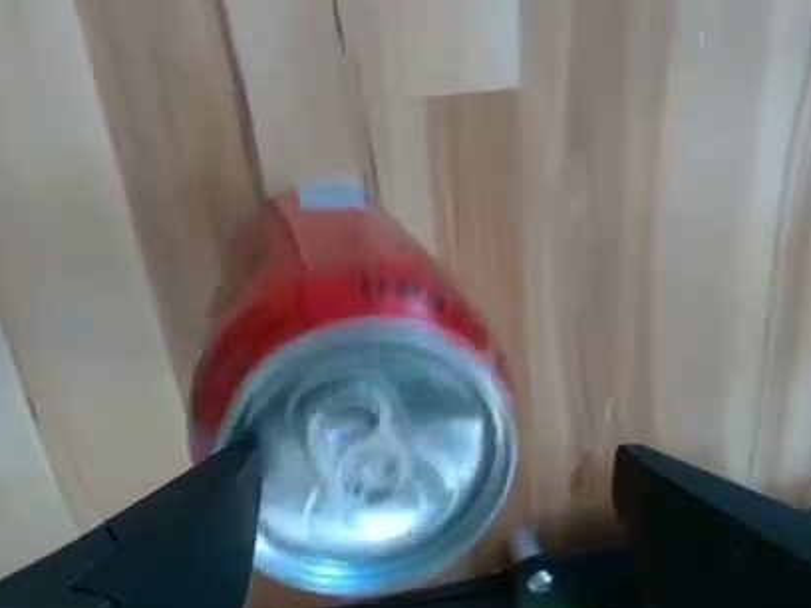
**In this wrist-cam shot, should you move up or down to point straight at the can @ (350, 366)?**
Up

**how far is the can @ (350, 366) off the gripper centerline, left or right in mm?**
Left by 17 millimeters

